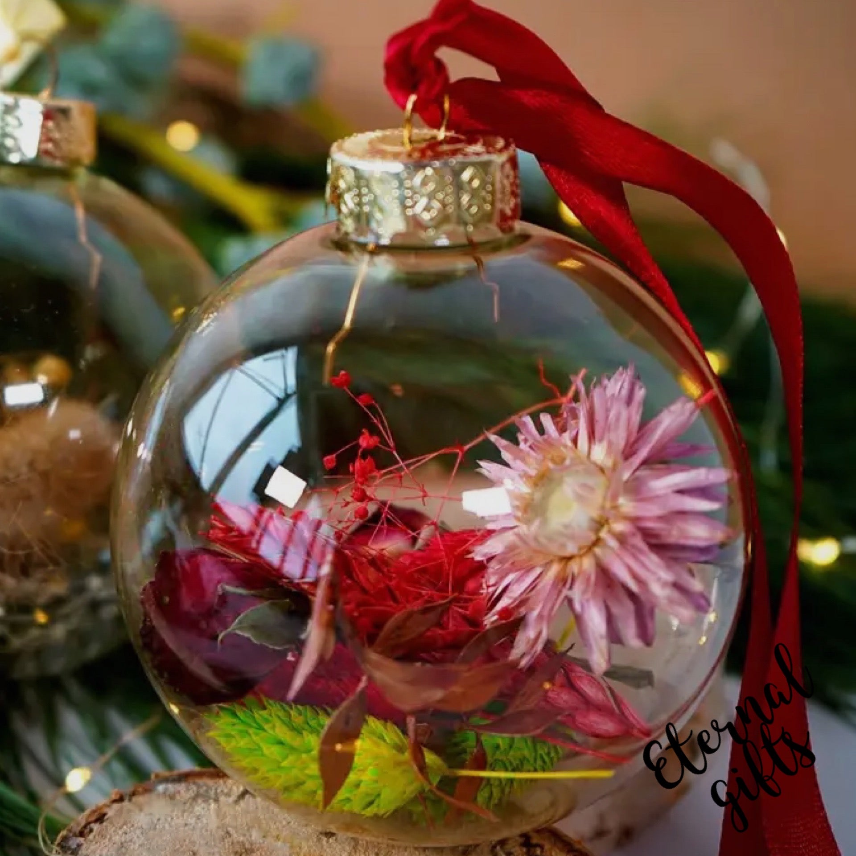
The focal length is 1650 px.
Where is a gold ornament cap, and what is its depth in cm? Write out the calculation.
Pixel: (423, 188)
Edge pixels: (327, 187), (519, 190)
Apparent size = sqrt((519 - 327)^2 + (190 - 187)^2) = 192 px
Real size ≈ 2.4 cm
Depth = focal length * real size / apparent size = 1650 * 2.4 / 192 = 20.6 cm
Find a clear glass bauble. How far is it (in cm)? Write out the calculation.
Pixel: (425, 532)
Edge pixels: (113, 541), (742, 520)
Apparent size = sqrt((742 - 113)^2 + (541 - 520)^2) = 629 px
Real size ≈ 8.0 cm
Depth = focal length * real size / apparent size = 1650 * 8.0 / 629 = 21.0 cm
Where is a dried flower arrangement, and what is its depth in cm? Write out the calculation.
Pixel: (441, 607)
Edge pixels: (197, 705), (723, 495)
Apparent size = sqrt((723 - 197)^2 + (705 - 495)^2) = 566 px
Real size ≈ 7.0 cm
Depth = focal length * real size / apparent size = 1650 * 7.0 / 566 = 20.4 cm
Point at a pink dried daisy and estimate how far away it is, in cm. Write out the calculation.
Pixel: (602, 521)
Edge pixels: (524, 665), (643, 385)
Apparent size = sqrt((643 - 524)^2 + (665 - 385)^2) = 304 px
Real size ≈ 3.7 cm
Depth = focal length * real size / apparent size = 1650 * 3.7 / 304 = 20.1 cm
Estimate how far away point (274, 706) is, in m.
0.20
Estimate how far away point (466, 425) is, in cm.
22.4
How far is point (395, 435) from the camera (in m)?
0.23
